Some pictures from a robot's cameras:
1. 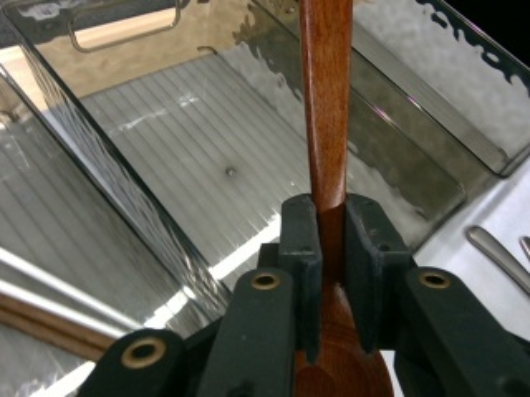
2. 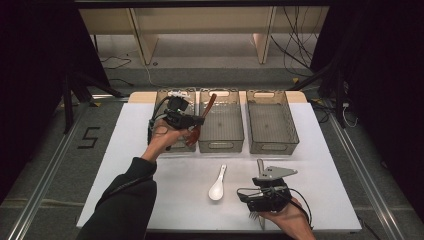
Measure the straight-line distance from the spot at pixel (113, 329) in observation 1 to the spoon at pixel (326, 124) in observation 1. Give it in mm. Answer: 178
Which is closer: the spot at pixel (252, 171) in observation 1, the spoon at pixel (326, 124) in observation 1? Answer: spoon at pixel (326, 124) in observation 1
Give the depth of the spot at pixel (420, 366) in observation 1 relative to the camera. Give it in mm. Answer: 64
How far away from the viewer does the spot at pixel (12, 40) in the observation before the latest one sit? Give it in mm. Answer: 218
